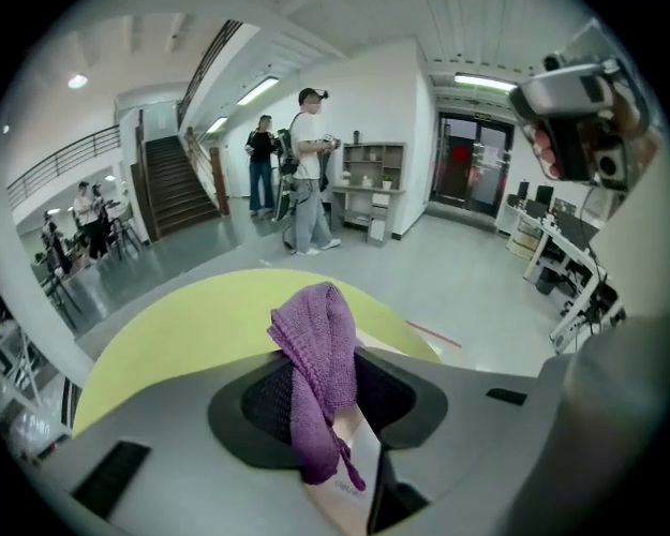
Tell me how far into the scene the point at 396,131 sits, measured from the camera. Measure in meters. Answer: I'd say 1.57 m.
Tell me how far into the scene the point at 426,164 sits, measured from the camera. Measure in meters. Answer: I'd say 2.39 m.
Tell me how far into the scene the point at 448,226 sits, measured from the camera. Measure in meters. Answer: I'd say 2.91 m.
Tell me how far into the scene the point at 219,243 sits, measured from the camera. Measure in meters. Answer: I'd say 1.55 m.
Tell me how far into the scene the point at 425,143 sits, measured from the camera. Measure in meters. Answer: I'd say 1.95 m.
